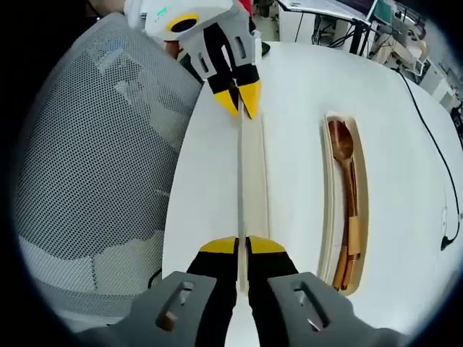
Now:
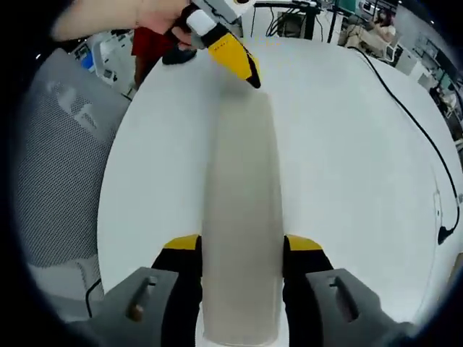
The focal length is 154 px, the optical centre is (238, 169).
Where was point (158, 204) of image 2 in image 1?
[266, 190]
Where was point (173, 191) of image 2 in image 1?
[283, 179]
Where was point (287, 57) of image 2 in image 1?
[350, 74]
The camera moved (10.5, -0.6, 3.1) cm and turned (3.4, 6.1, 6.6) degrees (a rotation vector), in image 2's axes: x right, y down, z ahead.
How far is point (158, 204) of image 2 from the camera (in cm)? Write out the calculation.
Match in image 1: (266, 190)
Lens distortion: too large to triangulate
Estimated depth ≈ 14.7 cm
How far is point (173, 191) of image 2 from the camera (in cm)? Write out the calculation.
Match in image 1: (283, 179)
Lens distortion: too large to triangulate
Estimated depth ≈ 15.1 cm
